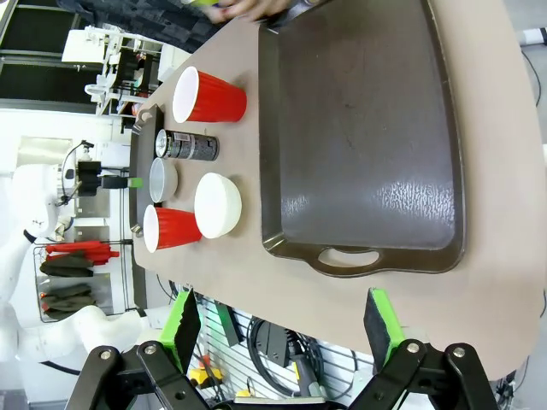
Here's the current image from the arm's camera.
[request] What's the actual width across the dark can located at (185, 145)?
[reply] Approximately 4.7 centimeters.
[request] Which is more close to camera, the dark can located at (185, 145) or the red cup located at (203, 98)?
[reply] The red cup is closest.
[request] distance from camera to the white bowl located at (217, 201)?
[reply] 52.3 centimeters, roughly.
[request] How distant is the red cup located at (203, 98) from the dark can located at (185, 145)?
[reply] I get 11.8 centimeters.
